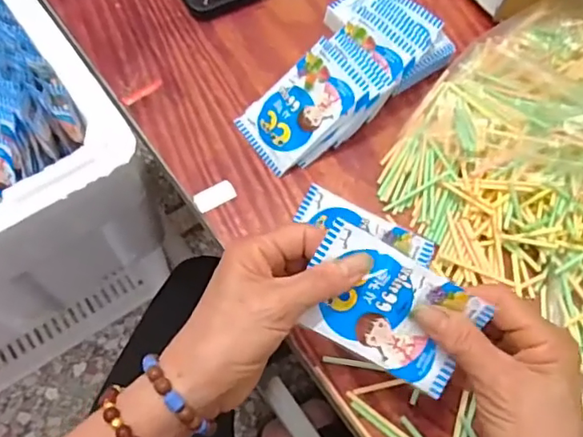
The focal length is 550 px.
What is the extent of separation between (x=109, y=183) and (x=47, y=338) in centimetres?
66.5

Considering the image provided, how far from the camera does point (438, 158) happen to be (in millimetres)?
464

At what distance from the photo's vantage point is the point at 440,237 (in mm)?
445

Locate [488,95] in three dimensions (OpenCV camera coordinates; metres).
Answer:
(0.163, -0.102, 0.458)

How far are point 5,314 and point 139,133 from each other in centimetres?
22.8

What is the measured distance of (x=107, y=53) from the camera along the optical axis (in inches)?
19.74

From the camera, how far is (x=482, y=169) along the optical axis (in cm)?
44.9

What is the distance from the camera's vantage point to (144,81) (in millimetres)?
492

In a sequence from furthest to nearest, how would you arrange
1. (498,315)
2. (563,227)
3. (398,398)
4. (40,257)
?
(40,257), (563,227), (398,398), (498,315)

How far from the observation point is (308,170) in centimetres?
46.5

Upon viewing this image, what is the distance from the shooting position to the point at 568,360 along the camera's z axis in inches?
11.39

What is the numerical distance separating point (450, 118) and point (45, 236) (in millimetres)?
357

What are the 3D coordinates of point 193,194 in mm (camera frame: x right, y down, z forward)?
(-79, -19, 446)

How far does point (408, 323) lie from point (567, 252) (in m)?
0.184

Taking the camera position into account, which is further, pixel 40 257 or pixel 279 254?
pixel 40 257

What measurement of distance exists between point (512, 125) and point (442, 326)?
217 millimetres

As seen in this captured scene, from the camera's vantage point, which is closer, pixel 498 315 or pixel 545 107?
pixel 498 315

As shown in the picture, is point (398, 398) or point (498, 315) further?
point (398, 398)

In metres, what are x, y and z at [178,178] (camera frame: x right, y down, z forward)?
(-0.092, -0.033, 0.455)

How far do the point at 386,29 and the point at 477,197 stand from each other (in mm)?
160

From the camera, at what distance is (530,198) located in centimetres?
44.5

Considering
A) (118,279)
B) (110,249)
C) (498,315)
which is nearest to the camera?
(498,315)

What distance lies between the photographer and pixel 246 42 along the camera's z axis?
51.4 centimetres
